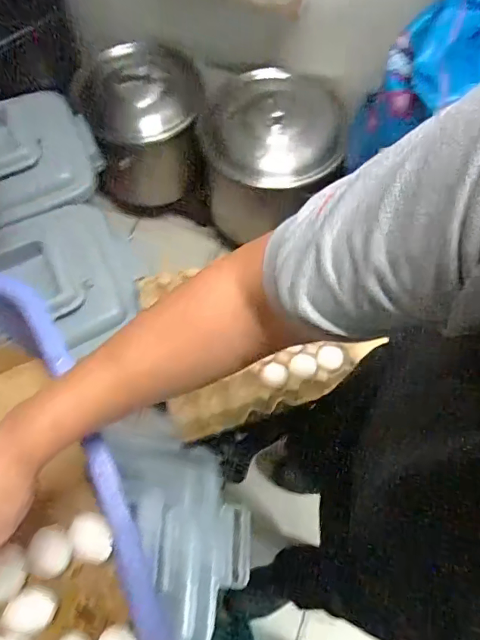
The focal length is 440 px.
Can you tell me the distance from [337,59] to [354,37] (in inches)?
3.44

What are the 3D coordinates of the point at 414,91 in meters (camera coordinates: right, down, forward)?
(0.330, -0.434, 0.839)

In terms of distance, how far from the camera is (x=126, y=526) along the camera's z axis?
39.0cm

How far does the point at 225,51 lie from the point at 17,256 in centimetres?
85.3

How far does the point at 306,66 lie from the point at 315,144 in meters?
0.35

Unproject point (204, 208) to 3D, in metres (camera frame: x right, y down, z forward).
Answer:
(-0.111, -0.351, 1.389)

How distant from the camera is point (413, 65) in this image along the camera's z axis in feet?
2.90

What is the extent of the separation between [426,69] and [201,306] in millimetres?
836

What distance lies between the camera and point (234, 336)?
13.27 inches

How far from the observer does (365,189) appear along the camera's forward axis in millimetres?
237

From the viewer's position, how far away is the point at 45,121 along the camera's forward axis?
95.2 centimetres

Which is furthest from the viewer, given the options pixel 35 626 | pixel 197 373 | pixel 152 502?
pixel 152 502

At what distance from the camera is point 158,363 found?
34.3 centimetres

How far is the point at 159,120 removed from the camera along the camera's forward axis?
1218mm

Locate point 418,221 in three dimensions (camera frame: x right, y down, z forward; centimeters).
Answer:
(8.0, -4.5, 20.0)

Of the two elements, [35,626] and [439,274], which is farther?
[35,626]

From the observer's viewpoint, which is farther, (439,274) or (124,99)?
(124,99)

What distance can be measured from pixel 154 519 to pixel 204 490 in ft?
0.35

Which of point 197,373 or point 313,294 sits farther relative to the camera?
point 197,373

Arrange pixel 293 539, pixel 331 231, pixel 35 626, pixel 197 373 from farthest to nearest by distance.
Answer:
pixel 293 539 > pixel 35 626 > pixel 197 373 > pixel 331 231

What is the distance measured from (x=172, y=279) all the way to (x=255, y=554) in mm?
746

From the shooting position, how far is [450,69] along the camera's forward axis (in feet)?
2.80

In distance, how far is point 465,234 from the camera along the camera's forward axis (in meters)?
0.18
